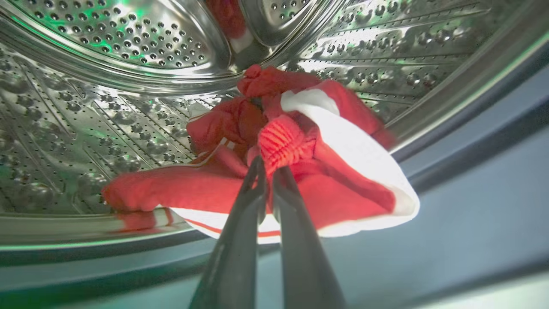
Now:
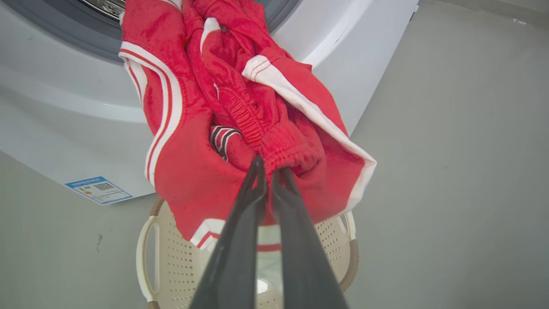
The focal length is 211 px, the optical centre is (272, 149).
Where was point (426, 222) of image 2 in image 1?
out of view
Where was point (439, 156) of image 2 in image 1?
out of view
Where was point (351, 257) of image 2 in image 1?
out of view
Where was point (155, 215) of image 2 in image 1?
out of view
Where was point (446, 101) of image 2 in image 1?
out of view
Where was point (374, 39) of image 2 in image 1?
out of view
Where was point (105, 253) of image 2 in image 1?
out of view
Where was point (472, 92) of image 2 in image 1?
out of view
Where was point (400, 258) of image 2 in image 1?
out of view
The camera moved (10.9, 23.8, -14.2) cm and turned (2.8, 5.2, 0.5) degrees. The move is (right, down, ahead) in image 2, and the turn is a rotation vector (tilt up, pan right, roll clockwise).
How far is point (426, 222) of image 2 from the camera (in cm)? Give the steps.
Same point in image 1: out of view, so can't triangulate
Depth by eye ≈ 46.9 cm
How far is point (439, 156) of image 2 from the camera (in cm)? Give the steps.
Same point in image 1: out of view, so can't triangulate
Depth by eye ≈ 56.8 cm
